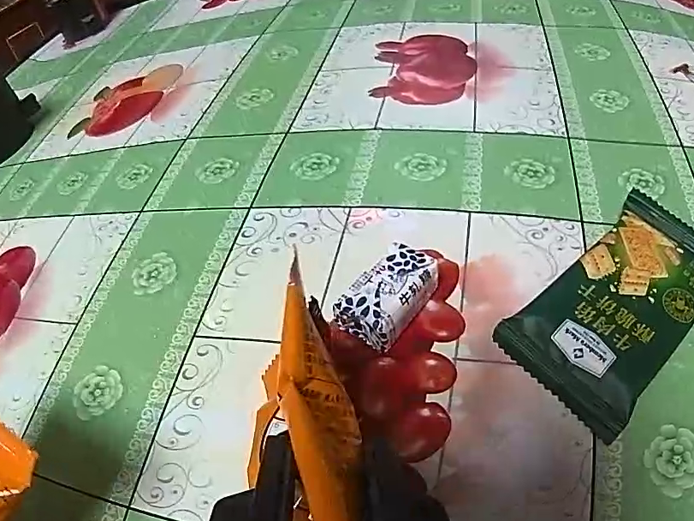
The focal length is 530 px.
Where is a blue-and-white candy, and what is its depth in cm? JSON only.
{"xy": [393, 293], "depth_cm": 16.9}
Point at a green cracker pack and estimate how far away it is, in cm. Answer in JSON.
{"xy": [615, 314], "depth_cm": 15.3}
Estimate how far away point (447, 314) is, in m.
0.177
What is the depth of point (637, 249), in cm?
16.5
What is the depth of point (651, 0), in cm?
30.5
